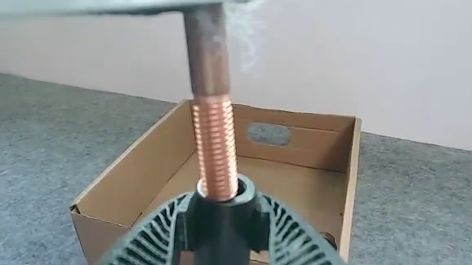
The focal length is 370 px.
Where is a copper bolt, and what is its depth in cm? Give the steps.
Position in the image: (213, 120)
Endpoints: (193, 104), (230, 101)
Apparent span = √((230 - 193)² + (104 - 101)²) = 37 px
Real span ≈ 1.0 cm
Distance from the camera = focal length · real span / apparent span = 370 · 1.0 / 37 = 10.0 cm
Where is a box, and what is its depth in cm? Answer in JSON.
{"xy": [309, 173], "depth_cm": 39.0}
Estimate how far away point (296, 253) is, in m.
0.095
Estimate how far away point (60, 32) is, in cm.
58.1
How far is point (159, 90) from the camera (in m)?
0.560
